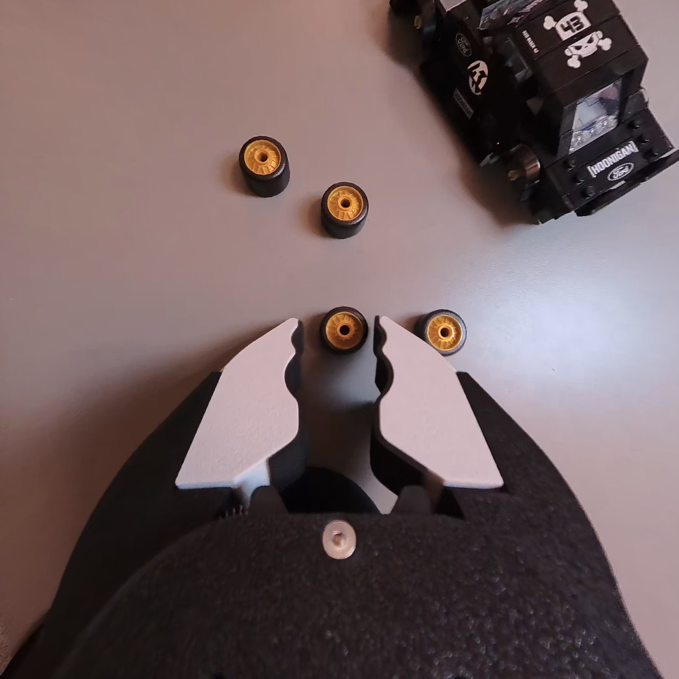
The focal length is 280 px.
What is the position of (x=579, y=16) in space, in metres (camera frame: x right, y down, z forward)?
(0.105, -0.141, 0.125)

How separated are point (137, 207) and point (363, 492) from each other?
0.611 feet

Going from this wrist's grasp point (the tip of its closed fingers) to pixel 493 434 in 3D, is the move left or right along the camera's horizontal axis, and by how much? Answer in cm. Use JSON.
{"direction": "right", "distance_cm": 3.9}

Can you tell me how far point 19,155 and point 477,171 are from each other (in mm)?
241

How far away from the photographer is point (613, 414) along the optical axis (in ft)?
0.517

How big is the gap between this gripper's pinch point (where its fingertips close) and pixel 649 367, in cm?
17.8

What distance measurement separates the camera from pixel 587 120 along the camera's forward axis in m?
0.134

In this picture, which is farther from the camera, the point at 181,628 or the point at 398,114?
the point at 398,114

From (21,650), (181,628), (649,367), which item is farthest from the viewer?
(649,367)

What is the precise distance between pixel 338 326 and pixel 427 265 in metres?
0.063

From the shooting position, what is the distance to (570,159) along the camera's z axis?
0.134 m

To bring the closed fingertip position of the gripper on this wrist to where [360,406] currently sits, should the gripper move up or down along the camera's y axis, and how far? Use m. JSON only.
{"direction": "down", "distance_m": 0.043}

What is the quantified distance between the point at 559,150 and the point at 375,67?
0.108 m

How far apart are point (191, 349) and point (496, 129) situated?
0.193 metres

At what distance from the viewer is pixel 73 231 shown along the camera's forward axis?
5.69 inches

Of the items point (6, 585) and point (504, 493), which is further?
point (6, 585)

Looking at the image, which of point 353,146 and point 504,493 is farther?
point 353,146

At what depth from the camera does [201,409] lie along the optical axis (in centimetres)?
8.0

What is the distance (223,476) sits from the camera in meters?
0.063

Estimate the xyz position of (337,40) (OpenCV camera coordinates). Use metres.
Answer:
(-0.001, -0.167, 0.159)

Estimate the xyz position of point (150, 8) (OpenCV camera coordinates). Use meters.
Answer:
(-0.102, -0.178, 0.153)

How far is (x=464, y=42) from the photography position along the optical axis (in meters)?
0.138

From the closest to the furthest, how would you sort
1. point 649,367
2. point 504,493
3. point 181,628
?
point 181,628, point 504,493, point 649,367

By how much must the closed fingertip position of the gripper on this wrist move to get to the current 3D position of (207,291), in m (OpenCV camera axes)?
(-0.068, -0.016, 0.003)

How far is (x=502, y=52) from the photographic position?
13.1 centimetres

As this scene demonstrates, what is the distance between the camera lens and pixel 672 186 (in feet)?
0.551

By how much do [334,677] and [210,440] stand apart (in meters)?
0.050
